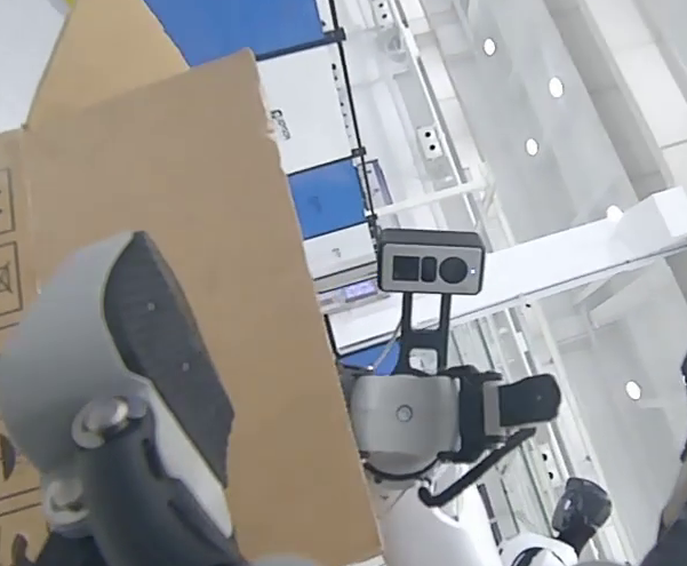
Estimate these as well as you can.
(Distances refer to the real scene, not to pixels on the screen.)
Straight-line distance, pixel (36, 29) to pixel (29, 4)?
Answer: Just about 0.09 metres.
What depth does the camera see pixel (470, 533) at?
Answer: Around 0.40 metres.
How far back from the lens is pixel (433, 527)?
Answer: I'd say 0.40 metres.
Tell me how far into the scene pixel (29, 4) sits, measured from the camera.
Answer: Pixel (29, 4) sits about 2.07 metres away.
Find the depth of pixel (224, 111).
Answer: Estimated at 0.27 metres.
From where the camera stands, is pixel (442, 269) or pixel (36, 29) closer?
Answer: Pixel (442, 269) is the nearer one.
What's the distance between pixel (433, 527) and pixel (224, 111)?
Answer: ~0.31 metres
